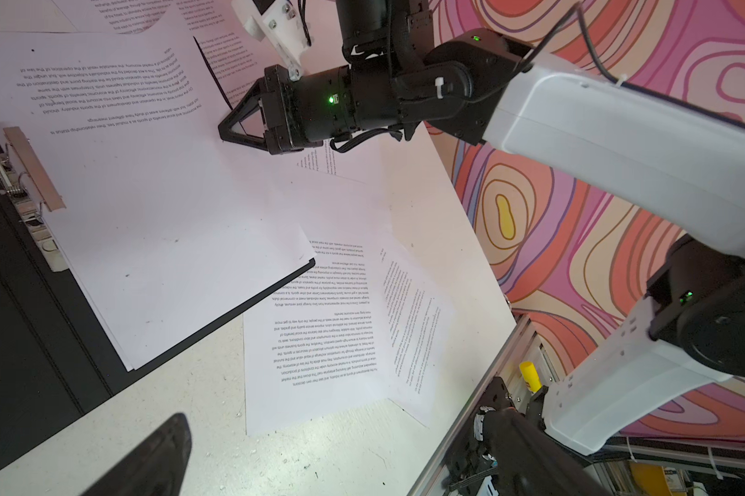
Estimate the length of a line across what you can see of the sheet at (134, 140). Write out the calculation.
Physical size ≈ 19.9 cm
Edges: (55, 186), (218, 93)
Size in pixels = √((218 − 55)² + (186 − 93)²) = 188 px
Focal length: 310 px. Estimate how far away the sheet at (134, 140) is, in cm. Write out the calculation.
Distance = focal length × physical size / size in pixels = 310 × 19.9 / 188 = 32.8 cm
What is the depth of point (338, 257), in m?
0.42
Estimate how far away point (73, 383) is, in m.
0.23
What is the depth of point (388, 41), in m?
0.25
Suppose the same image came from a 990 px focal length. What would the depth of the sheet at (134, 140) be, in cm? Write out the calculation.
Distance = focal length × physical size / size in pixels = 990 × 19.9 / 188 = 104.8 cm
